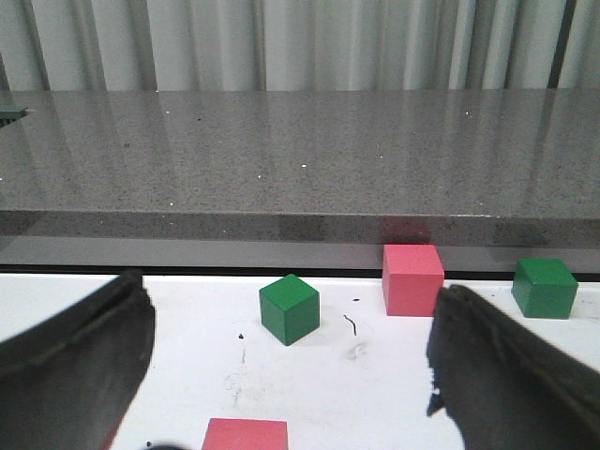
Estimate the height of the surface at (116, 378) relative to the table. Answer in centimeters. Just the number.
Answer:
29.3
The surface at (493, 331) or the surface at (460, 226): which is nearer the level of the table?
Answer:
surface at (460, 226)
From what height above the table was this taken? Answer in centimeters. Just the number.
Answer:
36.5
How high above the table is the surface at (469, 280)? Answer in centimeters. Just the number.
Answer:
0.0
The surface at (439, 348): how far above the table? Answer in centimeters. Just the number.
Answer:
28.6
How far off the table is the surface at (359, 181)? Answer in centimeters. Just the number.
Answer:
9.3
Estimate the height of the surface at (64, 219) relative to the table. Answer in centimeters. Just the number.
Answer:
8.3
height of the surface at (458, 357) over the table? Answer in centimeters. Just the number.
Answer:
29.0
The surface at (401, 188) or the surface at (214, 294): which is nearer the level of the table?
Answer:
surface at (214, 294)
